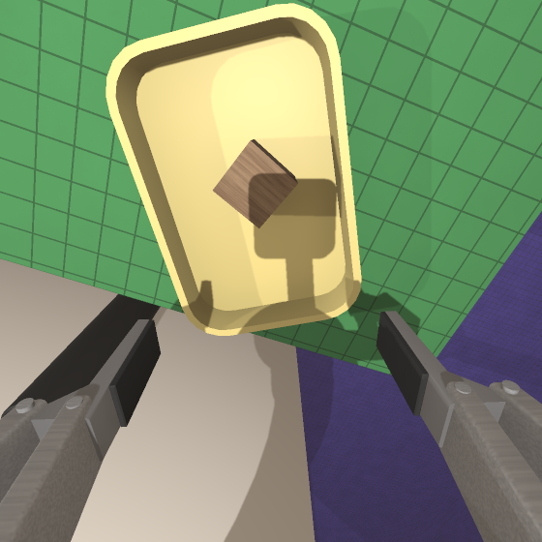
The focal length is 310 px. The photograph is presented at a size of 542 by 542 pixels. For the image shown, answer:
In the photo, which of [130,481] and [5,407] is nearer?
[130,481]

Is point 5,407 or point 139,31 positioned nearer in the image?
point 139,31

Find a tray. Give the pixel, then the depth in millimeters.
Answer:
(198, 134), 269 millimeters

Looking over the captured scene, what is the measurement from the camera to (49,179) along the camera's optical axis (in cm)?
28.9

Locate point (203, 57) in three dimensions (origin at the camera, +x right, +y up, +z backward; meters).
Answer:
(-0.053, 0.170, -0.246)

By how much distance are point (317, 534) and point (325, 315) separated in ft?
6.82

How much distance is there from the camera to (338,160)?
25.3cm

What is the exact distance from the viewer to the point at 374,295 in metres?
0.34

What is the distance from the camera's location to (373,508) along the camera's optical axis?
165.8cm

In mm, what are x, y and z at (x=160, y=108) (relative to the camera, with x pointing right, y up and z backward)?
(-93, 137, -261)

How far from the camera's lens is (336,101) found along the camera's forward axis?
8.87 inches

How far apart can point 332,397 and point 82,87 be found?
53.28 inches

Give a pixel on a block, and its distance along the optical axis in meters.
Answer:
(255, 184), 0.240 meters

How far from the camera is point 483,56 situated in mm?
247

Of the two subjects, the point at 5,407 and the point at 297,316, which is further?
the point at 5,407

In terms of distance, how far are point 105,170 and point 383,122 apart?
25.3 cm

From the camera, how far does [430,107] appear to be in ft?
0.86

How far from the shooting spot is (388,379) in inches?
51.00

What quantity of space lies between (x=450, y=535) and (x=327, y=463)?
3.140 feet
